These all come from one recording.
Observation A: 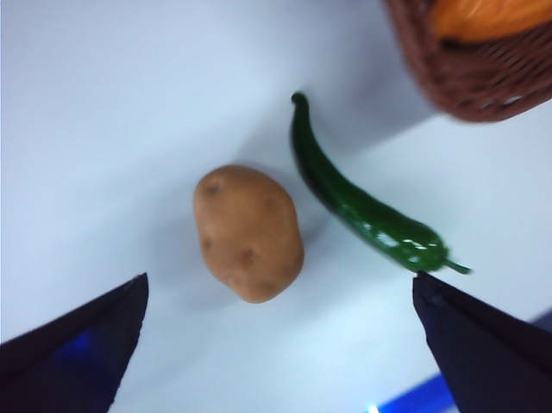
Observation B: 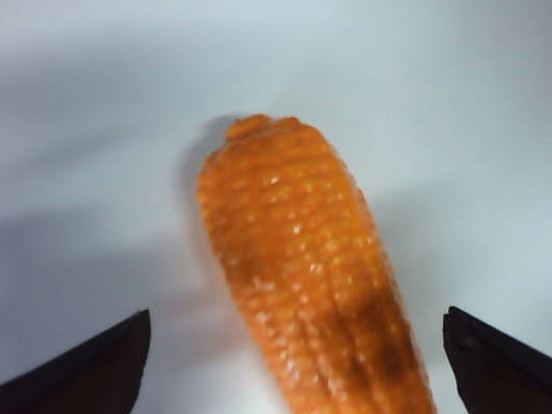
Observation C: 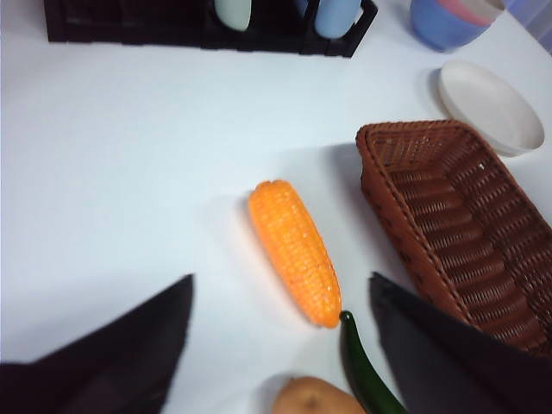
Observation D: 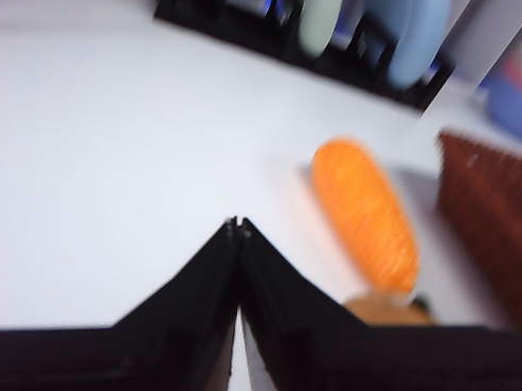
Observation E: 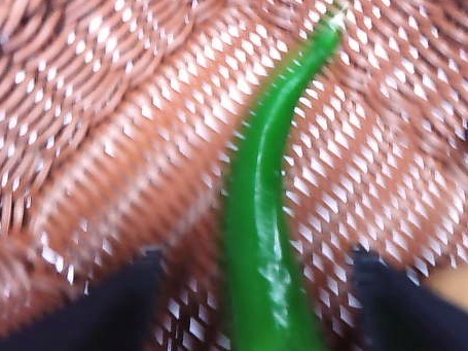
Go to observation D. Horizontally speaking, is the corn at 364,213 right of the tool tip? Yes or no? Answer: yes
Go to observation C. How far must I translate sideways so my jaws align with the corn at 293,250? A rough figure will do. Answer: Probably 1 cm to the right.
